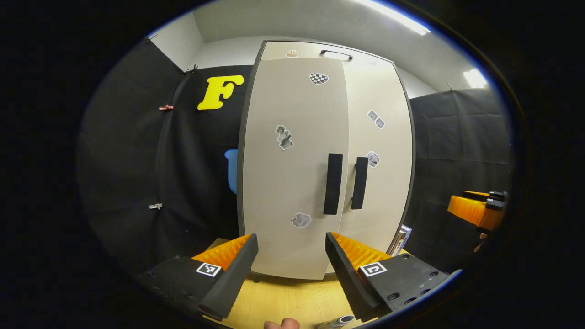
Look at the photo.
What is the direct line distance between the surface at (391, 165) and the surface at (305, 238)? Straight-line distance, the surface at (391, 165) to the surface at (305, 238): 32.7 centimetres.
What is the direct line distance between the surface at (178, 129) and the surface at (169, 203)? Straight-line distance, the surface at (178, 129) to the surface at (169, 203): 55.1 centimetres.
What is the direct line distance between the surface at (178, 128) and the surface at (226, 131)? Straight-line distance, the surface at (178, 128) to the surface at (226, 131): 36.2 centimetres.
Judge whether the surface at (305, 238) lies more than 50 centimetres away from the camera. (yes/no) no
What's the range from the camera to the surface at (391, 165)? The surface at (391, 165) appears at a camera distance of 34.7 centimetres.
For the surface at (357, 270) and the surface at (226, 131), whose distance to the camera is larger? Of the surface at (357, 270) and the surface at (226, 131), the more distant from the viewpoint is the surface at (226, 131).
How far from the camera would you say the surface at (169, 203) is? From where the picture was taken, the surface at (169, 203) is about 66.9 centimetres away.
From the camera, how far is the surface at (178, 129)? The camera's distance to the surface at (178, 129) comes out to 71.6 centimetres.
